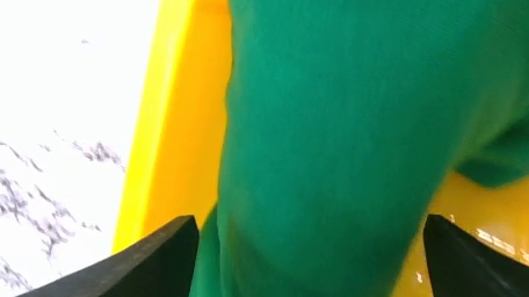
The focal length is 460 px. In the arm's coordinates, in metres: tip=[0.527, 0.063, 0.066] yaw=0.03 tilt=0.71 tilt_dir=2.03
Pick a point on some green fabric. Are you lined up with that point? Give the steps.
Green fabric: pixel (415, 42)
Where the gripper would land, going straight down: (309, 226)
Gap right in the picture ≈ 0.039 m
Gap up in the picture ≈ 0.057 m
Picture right, in the arm's axes = (cos(yaw), sin(yaw)) = (cos(0.03), sin(0.03)) = (1.000, 0.030)
Picture up, in the arm's axes = (-sin(yaw), cos(yaw)) = (-0.030, 1.000)
Move = gap right × picture right + gap up × picture up = 0.039 × (1.000, 0.030) + 0.057 × (-0.030, 1.000) = (0.037, 0.058) m
Target = tip + move = (0.527, 0.063) + (0.037, 0.058) = (0.564, 0.121) m
Length of the move = √(0.037² + 0.058²) = 0.069 m
Lined up (within 0.02 m)? 0.069 ≥ 0.02, so no
